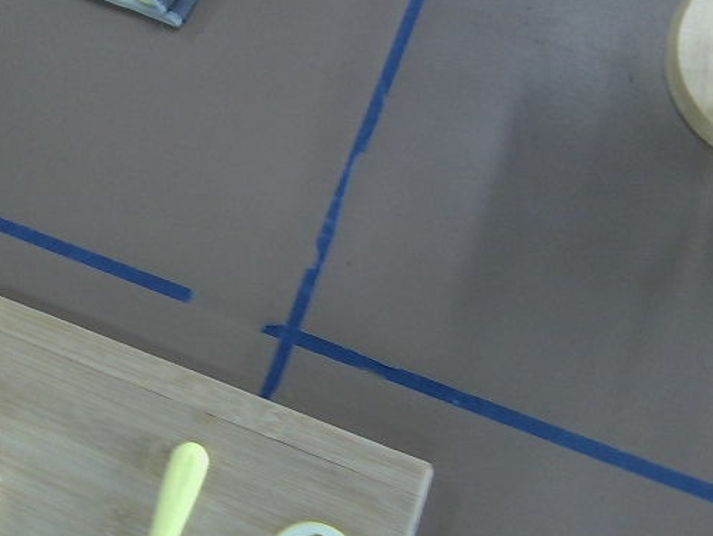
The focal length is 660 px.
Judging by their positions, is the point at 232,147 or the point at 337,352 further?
the point at 232,147

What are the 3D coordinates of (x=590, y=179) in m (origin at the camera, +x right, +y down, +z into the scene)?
(0.149, -0.057, 0.421)

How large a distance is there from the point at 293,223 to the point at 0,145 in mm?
232

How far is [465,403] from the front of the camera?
40.6 centimetres

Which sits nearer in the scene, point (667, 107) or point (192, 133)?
point (667, 107)

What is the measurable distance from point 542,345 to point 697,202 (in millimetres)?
132

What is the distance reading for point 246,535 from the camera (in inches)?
15.49

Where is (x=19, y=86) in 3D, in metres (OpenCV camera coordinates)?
(-0.253, -0.136, 0.486)

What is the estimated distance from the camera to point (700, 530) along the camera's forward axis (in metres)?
0.379

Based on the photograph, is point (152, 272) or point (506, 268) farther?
point (152, 272)

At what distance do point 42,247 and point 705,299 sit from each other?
0.435 meters

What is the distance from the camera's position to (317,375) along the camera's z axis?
42.1cm

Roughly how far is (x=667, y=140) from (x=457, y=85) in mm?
138

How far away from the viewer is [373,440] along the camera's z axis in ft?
1.343

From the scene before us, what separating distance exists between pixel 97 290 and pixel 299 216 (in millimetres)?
147

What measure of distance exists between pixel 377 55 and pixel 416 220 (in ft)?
0.399

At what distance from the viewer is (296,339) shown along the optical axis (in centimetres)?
42.7

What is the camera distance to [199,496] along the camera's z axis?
0.401m

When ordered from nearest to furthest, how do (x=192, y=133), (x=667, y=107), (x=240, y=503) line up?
(x=240, y=503) < (x=667, y=107) < (x=192, y=133)

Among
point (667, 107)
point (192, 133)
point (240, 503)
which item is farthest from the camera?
point (192, 133)

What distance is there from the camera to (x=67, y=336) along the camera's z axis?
1.412 feet

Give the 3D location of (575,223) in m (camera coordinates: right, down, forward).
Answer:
(0.138, -0.028, 0.417)

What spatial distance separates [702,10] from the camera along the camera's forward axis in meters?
0.427
